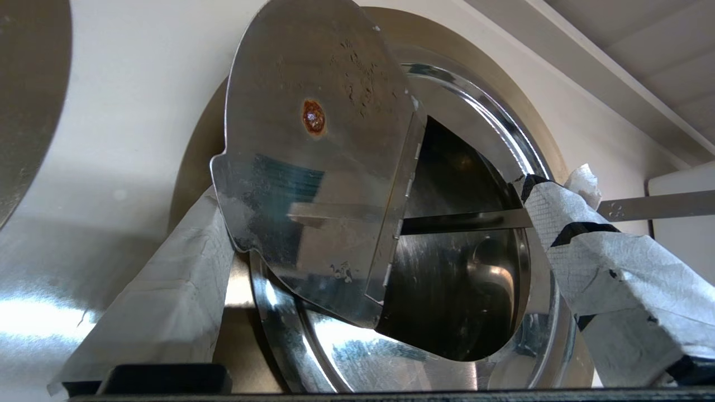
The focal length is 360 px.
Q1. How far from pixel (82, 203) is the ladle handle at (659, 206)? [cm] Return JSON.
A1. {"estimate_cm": 29.0}

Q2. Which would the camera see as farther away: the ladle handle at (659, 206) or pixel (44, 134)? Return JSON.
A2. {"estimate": "ladle handle at (659, 206)"}

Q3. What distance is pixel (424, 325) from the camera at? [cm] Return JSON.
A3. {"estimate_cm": 18.8}

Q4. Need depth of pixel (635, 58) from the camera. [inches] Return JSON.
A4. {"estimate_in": 12.8}

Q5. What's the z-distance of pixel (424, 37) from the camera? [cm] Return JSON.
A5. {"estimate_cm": 22.5}

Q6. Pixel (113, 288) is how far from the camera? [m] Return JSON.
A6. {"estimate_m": 0.124}

